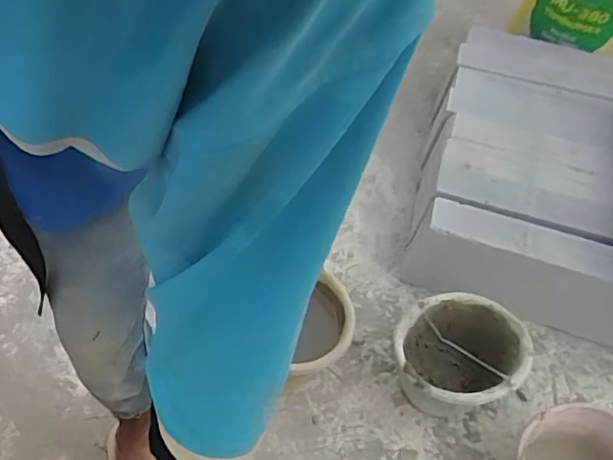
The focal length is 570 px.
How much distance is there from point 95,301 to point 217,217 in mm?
360

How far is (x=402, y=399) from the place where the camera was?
1234 mm

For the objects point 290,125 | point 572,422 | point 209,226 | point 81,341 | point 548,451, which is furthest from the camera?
point 548,451

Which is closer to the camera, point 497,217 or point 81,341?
point 81,341

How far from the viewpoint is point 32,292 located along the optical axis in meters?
1.230

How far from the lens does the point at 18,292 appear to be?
1.223 meters

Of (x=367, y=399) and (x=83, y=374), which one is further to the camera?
(x=367, y=399)

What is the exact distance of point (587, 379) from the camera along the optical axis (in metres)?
1.355

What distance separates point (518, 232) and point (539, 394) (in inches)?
13.91

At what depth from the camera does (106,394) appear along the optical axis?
0.691m

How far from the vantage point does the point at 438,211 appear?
1.316 metres

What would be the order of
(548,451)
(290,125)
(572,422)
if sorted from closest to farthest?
(290,125) → (572,422) → (548,451)

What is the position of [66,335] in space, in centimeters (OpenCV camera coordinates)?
(-28.8, 12.7, 63.6)

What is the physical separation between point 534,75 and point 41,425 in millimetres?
1531

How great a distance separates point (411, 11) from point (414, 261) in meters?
1.211

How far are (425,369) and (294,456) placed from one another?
0.351 meters

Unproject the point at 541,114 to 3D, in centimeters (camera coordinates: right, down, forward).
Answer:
(57.3, -27.8, 165.0)

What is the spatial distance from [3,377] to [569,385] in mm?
1219

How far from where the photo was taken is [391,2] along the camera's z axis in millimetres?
232

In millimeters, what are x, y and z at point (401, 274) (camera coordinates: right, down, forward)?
(209, 114, 1425)

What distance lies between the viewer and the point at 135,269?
0.613 meters

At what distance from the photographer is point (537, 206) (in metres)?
1.402
